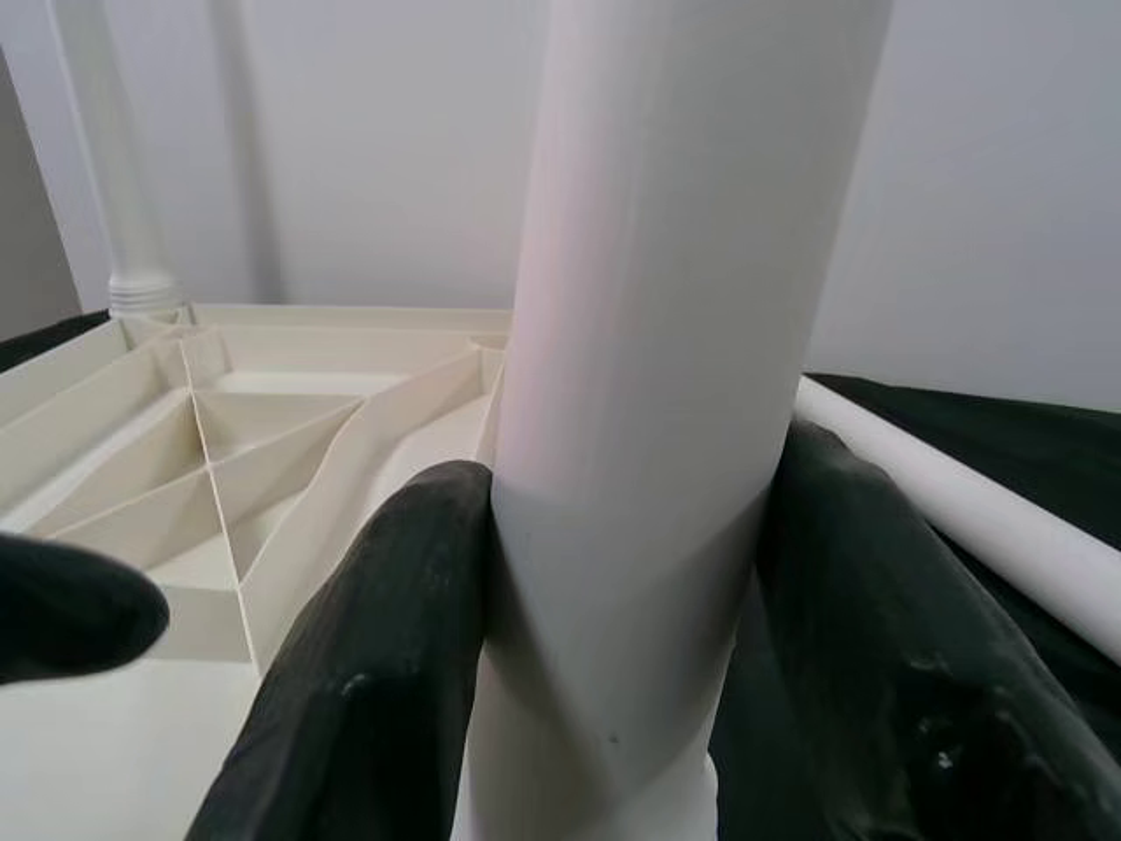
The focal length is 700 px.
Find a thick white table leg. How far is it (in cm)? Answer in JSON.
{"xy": [697, 132], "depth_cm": 6.2}
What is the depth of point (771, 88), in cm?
6.2
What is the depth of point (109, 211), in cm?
47.9
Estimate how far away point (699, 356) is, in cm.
6.7
